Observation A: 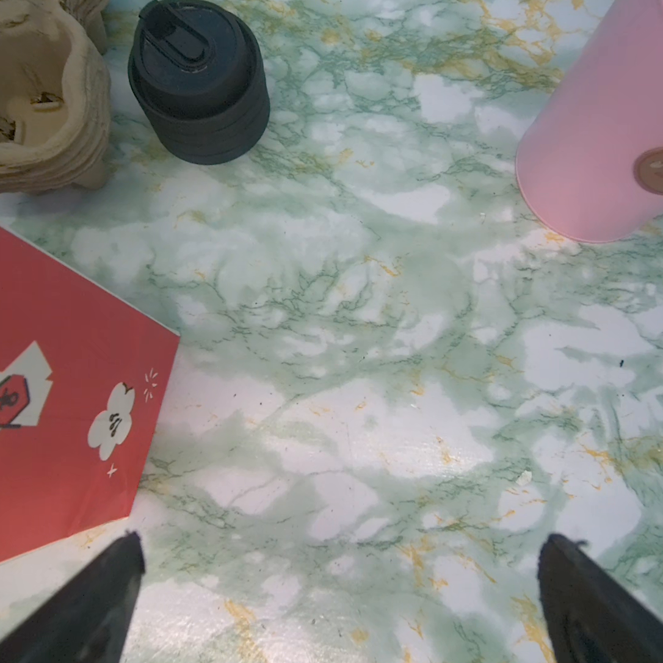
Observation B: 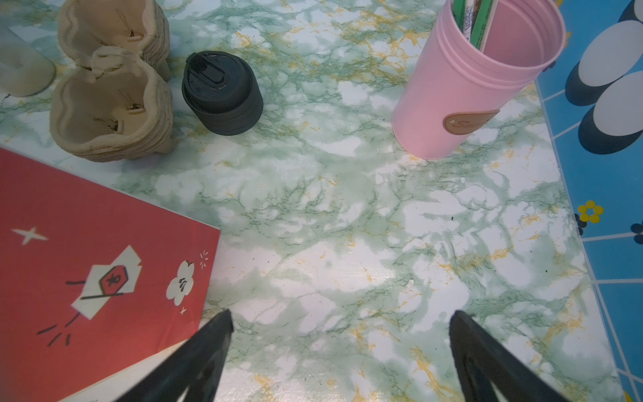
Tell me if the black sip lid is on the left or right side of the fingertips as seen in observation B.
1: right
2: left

2

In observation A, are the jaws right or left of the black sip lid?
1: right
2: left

1

